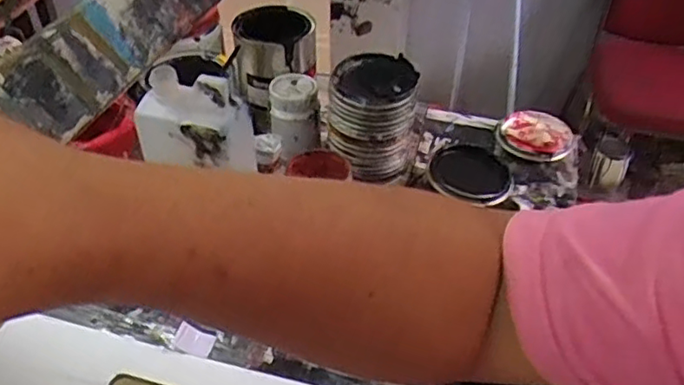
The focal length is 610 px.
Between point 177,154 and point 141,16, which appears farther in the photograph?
point 177,154

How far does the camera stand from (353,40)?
2.590 feet

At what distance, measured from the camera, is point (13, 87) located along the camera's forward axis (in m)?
0.214

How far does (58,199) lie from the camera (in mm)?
157

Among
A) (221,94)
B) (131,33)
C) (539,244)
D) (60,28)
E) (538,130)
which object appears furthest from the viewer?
(538,130)

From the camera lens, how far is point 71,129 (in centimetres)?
22.5

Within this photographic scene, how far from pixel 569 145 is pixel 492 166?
0.556 feet

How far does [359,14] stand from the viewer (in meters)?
0.758

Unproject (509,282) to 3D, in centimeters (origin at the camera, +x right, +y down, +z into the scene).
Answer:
(7.8, 4.2, 28.7)

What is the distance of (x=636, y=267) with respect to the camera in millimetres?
261

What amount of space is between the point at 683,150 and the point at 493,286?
205.0cm

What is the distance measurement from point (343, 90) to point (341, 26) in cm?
11.7

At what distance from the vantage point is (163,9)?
0.281m

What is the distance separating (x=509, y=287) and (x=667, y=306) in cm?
6.5

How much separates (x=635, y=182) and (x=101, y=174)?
2225 millimetres

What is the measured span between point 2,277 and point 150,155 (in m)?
0.454

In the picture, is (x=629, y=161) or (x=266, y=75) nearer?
(x=266, y=75)

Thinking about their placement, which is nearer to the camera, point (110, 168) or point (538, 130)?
point (110, 168)

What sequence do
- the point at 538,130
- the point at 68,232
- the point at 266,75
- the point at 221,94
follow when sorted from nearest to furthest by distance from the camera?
the point at 68,232 → the point at 221,94 → the point at 266,75 → the point at 538,130

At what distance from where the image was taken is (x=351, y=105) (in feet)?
2.297

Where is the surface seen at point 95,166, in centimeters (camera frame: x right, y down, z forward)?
(-6.9, -0.7, 17.0)

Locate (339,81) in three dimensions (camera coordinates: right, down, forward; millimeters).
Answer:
(-3, -129, 714)

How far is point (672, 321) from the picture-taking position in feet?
0.817
